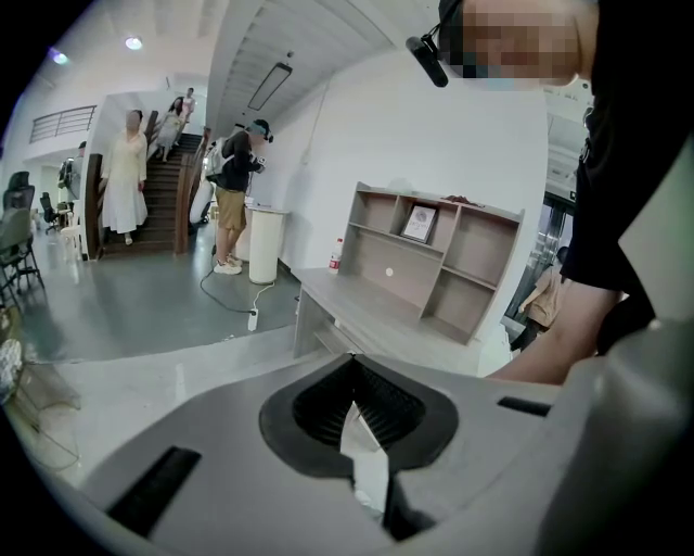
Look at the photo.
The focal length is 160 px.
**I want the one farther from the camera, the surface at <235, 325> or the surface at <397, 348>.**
the surface at <235, 325>

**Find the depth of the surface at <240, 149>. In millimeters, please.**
1006 mm

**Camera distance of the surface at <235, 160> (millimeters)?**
1046 mm

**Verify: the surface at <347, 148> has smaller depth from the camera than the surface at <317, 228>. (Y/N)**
Y

